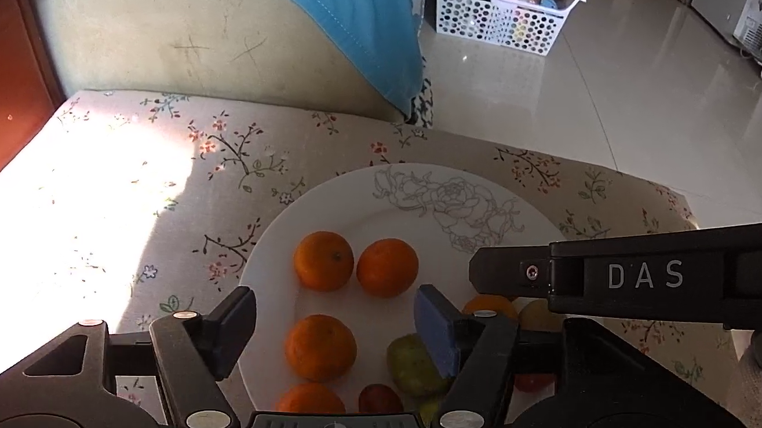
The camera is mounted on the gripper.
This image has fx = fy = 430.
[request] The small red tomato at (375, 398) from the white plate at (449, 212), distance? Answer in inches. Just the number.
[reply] 5
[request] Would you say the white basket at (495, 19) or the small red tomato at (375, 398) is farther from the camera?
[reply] white basket
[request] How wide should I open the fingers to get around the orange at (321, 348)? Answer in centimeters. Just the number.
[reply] 3
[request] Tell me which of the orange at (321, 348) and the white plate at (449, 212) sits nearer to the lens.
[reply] orange
